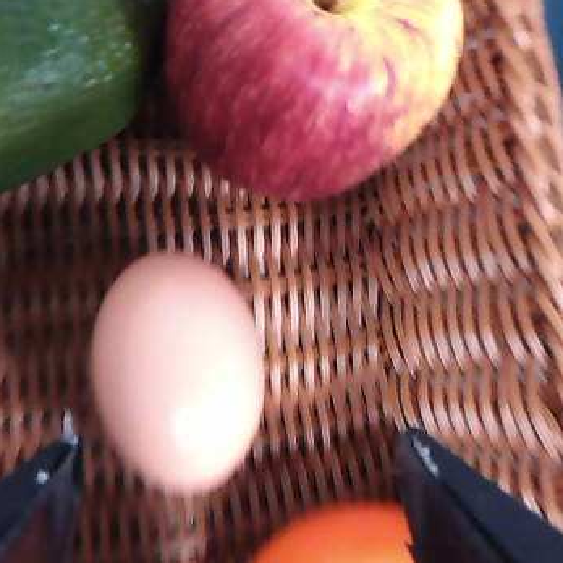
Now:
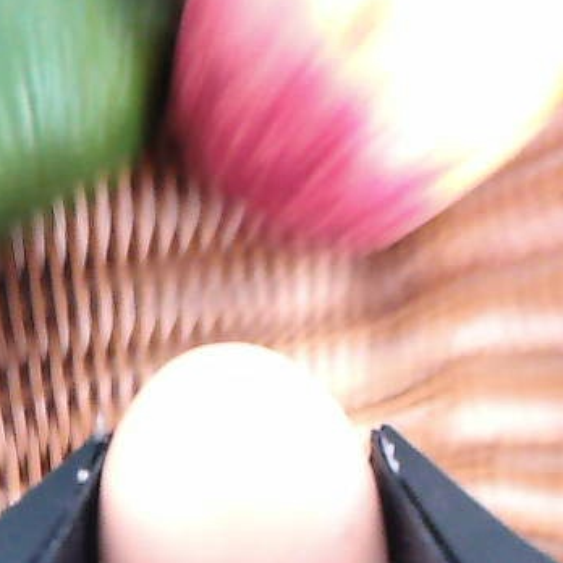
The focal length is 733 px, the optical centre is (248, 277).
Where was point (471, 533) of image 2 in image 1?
on the gripper
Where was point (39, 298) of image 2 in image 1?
[38, 237]
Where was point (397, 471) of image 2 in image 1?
on the gripper
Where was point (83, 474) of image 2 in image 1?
on the gripper
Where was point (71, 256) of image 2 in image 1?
[67, 201]
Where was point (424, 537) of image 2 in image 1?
on the gripper
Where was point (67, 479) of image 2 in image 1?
on the gripper
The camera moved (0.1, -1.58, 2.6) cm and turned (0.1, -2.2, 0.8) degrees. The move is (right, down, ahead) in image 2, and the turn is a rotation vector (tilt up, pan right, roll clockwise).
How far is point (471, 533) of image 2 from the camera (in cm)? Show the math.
Match in image 1: it moves with the camera, so can't triangulate
Depth ≈ 9.0 cm
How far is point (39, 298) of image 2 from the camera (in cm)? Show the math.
Match in image 1: (38, 237)
Lens distortion: small
Without the rotation = (38, 237) rotated by (-0.1, 2.2, -0.8) degrees = (68, 241)
Disparity in y = 241 − 298 = -57 px
Pixels from centre = 241 − 277 = -36 px
Depth = (focal length × move down − pixels from centre × move ahead) / disparity = (733 × (-1.58) − (-36) × 2.6) / (-57) = (-1158.14 − (-93.6)) / (-57) = -1064.54 / (-57) = 18.7 cm
